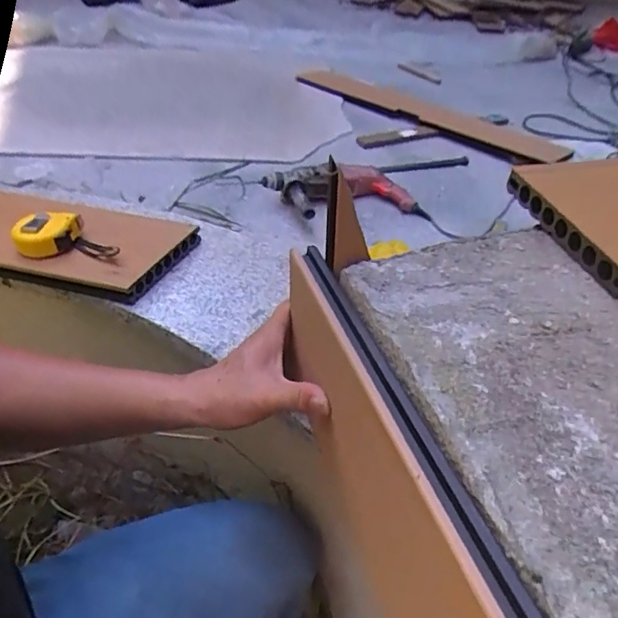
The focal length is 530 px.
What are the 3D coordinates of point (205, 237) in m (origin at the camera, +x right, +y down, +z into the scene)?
(-0.139, -0.097, 0.717)

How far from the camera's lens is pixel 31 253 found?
63.7 cm

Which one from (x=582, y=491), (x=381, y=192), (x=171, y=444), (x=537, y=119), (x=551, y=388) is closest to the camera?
(x=582, y=491)

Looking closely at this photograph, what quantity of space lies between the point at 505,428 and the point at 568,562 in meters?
0.07

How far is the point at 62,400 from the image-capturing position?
460mm

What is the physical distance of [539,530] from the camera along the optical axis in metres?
0.24

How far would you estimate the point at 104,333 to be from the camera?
74.4 cm

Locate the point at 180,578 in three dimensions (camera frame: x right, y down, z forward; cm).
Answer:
(-12.4, 26.0, 51.3)

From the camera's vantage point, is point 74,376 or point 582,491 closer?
point 582,491

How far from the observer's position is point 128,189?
1576mm

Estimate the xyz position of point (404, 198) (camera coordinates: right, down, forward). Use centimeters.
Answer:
(26.7, -30.9, 147.0)

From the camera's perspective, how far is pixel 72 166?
166.8 centimetres

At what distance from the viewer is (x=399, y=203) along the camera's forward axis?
57.70 inches

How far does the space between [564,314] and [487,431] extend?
0.411ft

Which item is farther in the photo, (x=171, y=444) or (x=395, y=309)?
(x=171, y=444)

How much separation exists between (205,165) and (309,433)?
1345 millimetres

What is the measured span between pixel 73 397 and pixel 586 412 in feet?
1.30

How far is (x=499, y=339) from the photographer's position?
34.0 centimetres

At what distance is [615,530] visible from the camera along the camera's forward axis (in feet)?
0.80

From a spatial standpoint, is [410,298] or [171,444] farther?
[171,444]

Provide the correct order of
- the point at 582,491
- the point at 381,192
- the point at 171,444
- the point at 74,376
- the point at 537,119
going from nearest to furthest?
the point at 582,491 → the point at 74,376 → the point at 171,444 → the point at 381,192 → the point at 537,119

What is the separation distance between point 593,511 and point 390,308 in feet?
0.55

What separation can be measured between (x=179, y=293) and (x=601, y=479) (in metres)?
0.48
